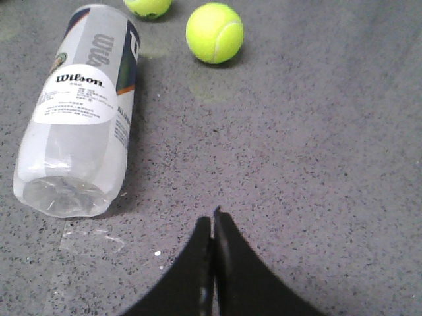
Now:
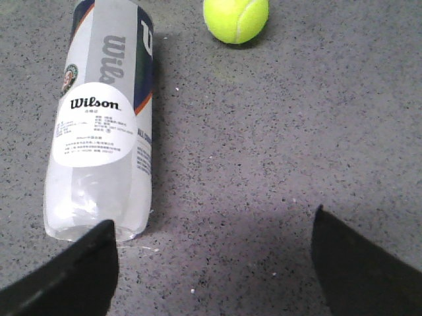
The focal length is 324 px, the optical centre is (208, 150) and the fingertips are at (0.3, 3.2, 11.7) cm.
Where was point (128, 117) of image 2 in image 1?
[110, 94]
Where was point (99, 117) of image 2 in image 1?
[82, 89]
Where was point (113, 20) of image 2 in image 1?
[104, 24]
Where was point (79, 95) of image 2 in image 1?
[65, 72]
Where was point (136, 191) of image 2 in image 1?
[111, 155]
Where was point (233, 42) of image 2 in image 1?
[211, 60]
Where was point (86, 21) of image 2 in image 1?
[80, 24]
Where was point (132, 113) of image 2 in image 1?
[114, 92]
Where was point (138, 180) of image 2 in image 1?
[114, 146]
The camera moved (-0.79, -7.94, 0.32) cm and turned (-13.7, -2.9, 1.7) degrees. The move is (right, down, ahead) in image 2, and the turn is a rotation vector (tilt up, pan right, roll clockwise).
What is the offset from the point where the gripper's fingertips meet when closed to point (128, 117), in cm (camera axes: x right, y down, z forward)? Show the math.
Same point in image 1: (110, 94)
Lens distortion: small
Corrected for the turn = (110, 94) rotated by (13.7, 2.9, -1.7) degrees = (118, 14)
Parallax in y = 14 - 117 = -103 px
Pixels from centre = 14 - 150 = -136 px
Depth = (focal length · move down - pixels from centre · move ahead) / parallax = (324 · (-7.94) - (-136) · 0.32) / (-103) = (-2572.56 - (-43.52)) / (-103) = -2529.04 / (-103) = 24.6 cm
Right of the camera = (x - centre x) · depth / focal length = (128 - 208) · 24.6 / 324 = -6.1 cm
Down from the camera = (y - centre y) · depth / focal length = (117 - 150) · 24.6 / 324 = -2.5 cm
From the fingertips = (right, down, depth) - fingertips = (-6.1, -2.5, 24.6) - (0.3, 3.2, 11.7) = (-6.4, -5.7, 12.9) cm
Between the fingers? no
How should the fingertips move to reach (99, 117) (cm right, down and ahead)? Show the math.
Same point in image 1: (82, 89)
Lens distortion: small
Corrected for the turn = (82, 89) rotated by (13.7, 2.9, -1.7) degrees = (89, 9)
Parallax in y = 9 - 117 = -108 px
Pixels from centre = 9 - 150 = -141 px
Depth = (focal length · move down - pixels from centre · move ahead) / parallax = (324 · (-7.94) - (-141) · 0.32) / (-108) = (-2572.56 - (-45.12)) / (-108) = -2527.44 / (-108) = 23.4 cm
Right of the camera = (x - centre x) · depth / focal length = (99 - 208) · 23.4 / 324 = -7.9 cm
Down from the camera = (y - centre y) · depth / focal length = (117 - 150) · 23.4 / 324 = -2.4 cm
From the fingertips = (right, down, depth) - fingertips = (-7.9, -2.4, 23.4) - (0.3, 3.2, 11.7) = (-8.2, -5.6, 11.7) cm
Between the fingers? no
